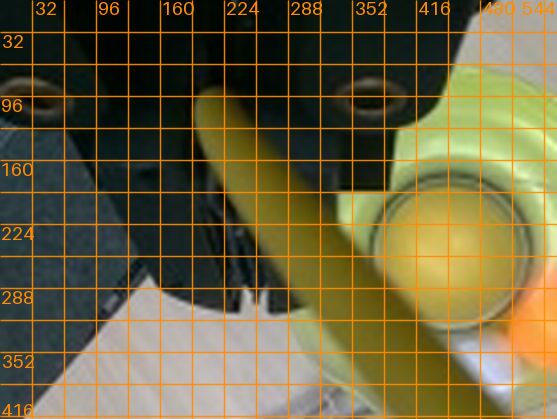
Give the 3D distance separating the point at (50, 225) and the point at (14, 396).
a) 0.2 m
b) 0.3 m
b
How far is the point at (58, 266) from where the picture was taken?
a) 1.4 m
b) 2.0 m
a
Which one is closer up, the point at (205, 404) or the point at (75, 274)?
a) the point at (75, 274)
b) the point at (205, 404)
b
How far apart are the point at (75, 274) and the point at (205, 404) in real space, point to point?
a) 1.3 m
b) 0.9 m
b
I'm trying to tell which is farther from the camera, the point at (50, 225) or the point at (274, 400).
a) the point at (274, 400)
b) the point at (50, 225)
b
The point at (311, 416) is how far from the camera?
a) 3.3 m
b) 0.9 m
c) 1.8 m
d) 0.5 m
d
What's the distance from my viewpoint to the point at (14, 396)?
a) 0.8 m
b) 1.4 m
b
